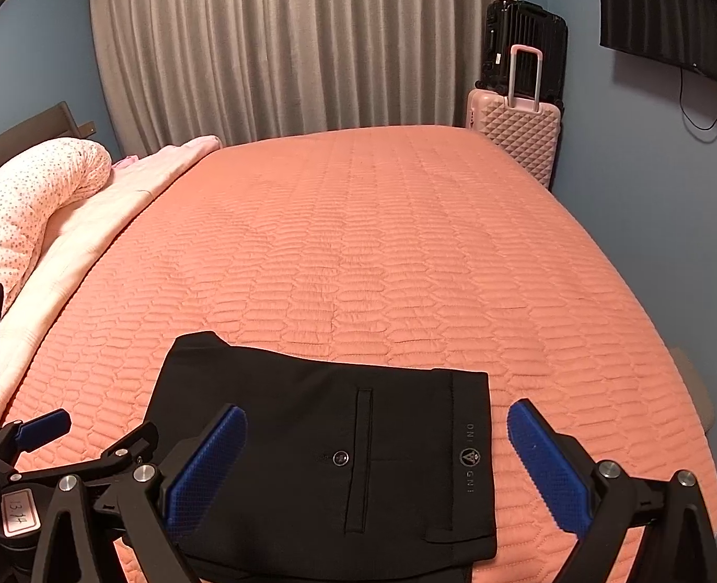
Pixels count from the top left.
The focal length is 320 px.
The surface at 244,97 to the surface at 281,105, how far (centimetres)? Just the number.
25.7
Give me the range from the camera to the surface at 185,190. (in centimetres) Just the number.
88.4
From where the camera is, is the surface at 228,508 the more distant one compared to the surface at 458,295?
No
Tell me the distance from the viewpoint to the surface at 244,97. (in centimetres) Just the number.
152.3
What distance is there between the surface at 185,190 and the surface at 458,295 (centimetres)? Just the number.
89.1
